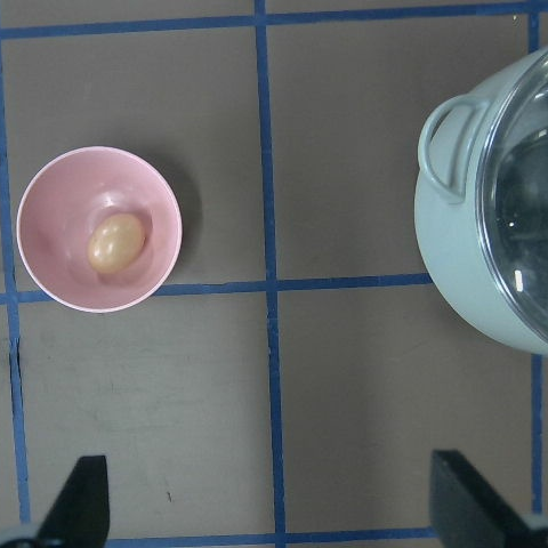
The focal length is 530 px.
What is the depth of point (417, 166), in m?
0.474
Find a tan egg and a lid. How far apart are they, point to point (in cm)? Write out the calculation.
Tan egg: at (118, 239), depth ≈ 46.1 cm
Lid: at (531, 185), depth ≈ 43.5 cm
Offset across the image ≈ 34.9 cm
Depth offset = 46.1 − 43.5 = 2.6 cm
Total distance = √(offset across the image² + depth offset²) = √(34.9² + 2.6²) = 35.0 cm
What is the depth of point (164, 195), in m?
0.433
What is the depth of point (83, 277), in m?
0.464
